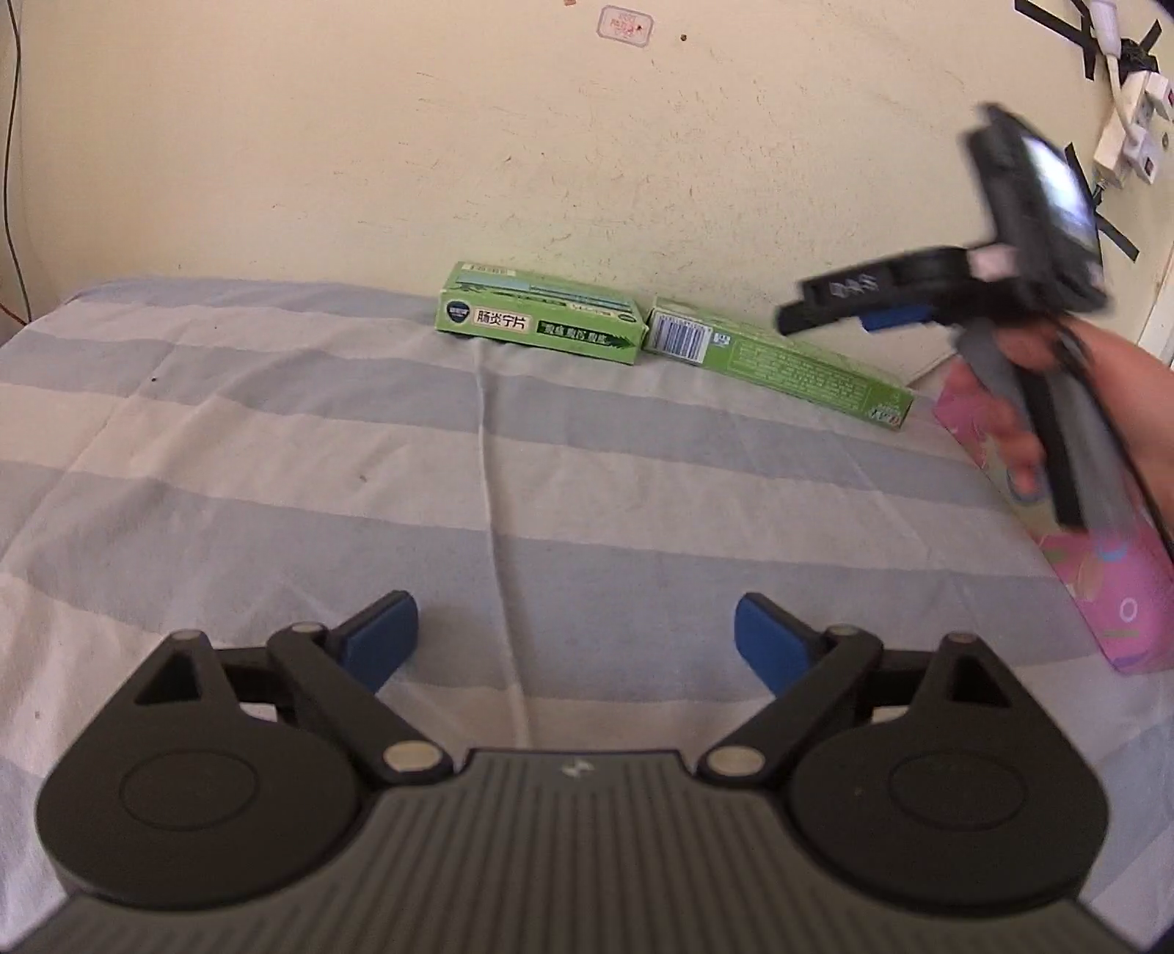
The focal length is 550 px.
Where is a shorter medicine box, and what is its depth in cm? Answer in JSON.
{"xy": [541, 314], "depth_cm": 30.8}
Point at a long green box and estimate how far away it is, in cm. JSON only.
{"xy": [782, 354], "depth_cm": 33.8}
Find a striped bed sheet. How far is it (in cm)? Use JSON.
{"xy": [294, 441], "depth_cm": 20.4}
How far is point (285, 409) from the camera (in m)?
0.22
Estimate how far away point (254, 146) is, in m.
0.28
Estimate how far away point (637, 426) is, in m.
0.27
